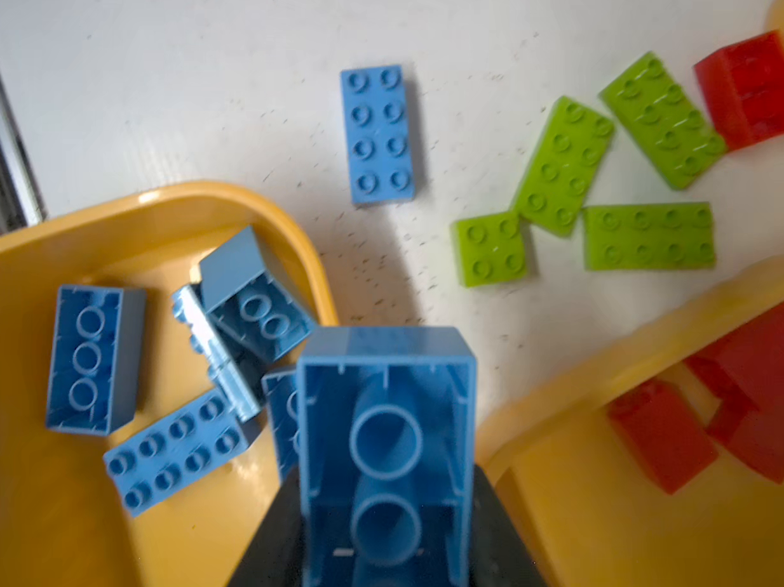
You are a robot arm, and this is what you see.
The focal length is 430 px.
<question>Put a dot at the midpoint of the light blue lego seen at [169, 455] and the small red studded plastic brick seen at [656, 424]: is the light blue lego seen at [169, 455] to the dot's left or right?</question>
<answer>left</answer>
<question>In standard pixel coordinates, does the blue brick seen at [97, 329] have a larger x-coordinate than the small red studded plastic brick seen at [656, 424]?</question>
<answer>no</answer>
